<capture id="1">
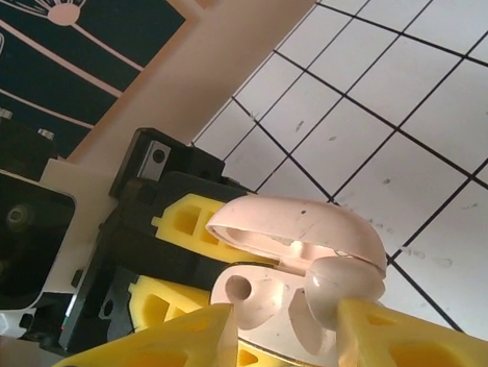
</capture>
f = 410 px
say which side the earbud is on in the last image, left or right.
right
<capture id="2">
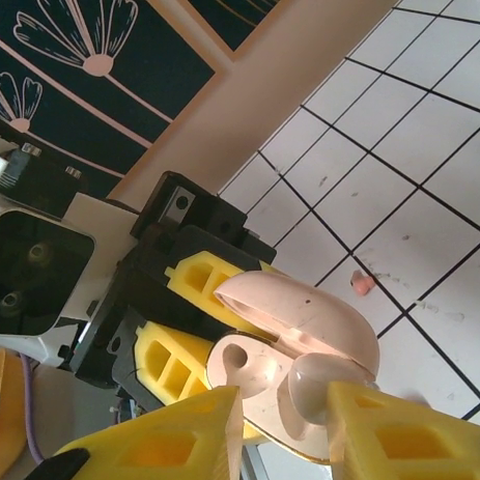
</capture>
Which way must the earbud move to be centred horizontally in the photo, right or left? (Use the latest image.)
left
